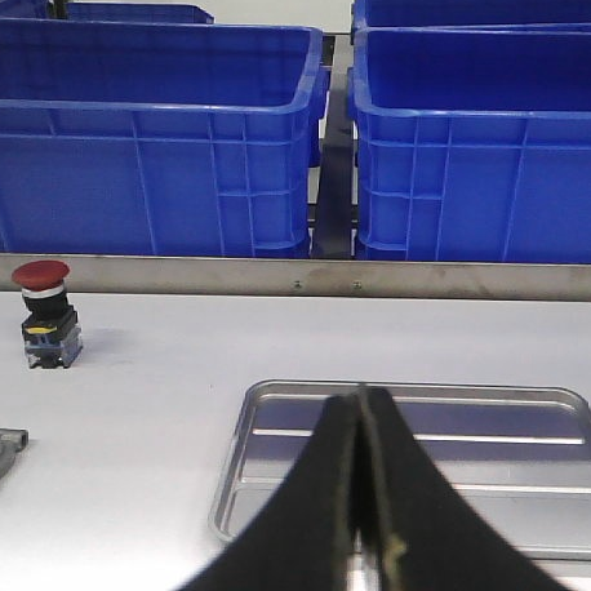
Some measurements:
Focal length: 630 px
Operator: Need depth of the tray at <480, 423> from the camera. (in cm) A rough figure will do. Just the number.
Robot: 42
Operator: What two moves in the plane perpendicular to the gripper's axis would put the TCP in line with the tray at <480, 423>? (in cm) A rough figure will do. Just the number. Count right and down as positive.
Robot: (9, 17)
